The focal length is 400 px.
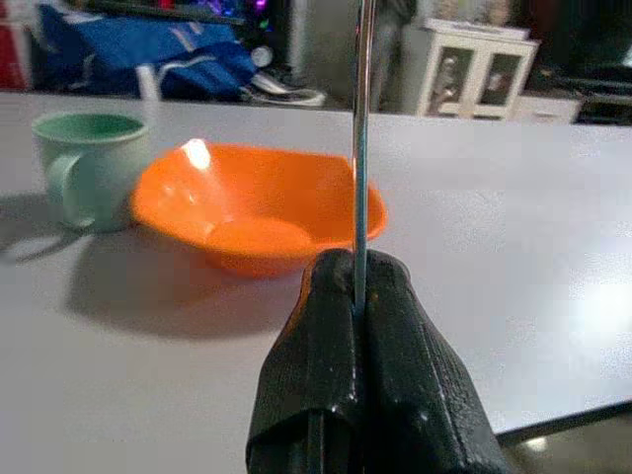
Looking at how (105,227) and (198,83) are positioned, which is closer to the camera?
(105,227)

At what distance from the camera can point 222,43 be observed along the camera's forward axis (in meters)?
0.777

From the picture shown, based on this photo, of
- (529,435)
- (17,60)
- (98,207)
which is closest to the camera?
(529,435)

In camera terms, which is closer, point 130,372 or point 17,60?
point 130,372

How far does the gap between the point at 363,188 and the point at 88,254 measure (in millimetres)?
273

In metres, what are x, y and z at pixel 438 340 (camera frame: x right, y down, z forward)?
(0.019, 0.017, 0.066)

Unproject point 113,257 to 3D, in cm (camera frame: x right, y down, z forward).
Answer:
(-15.4, 1.5, 29.6)

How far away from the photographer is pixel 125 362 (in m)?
0.217

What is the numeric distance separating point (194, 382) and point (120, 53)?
624mm

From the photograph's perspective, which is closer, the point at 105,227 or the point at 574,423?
the point at 574,423

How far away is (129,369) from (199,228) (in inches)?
4.96

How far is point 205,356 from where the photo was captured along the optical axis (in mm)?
227

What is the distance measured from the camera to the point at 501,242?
37.9cm

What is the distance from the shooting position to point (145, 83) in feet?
2.184

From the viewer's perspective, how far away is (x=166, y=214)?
0.286 meters

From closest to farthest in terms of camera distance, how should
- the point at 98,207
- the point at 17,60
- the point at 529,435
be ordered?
1. the point at 529,435
2. the point at 98,207
3. the point at 17,60

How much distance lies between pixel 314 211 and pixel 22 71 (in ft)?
1.994

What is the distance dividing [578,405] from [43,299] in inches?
12.77

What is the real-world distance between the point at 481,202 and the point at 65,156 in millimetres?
403

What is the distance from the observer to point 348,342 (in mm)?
63

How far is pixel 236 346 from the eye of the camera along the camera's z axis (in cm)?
23.6

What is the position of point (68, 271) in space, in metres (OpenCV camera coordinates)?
(-0.175, 0.024, 0.277)

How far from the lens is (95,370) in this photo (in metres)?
0.211
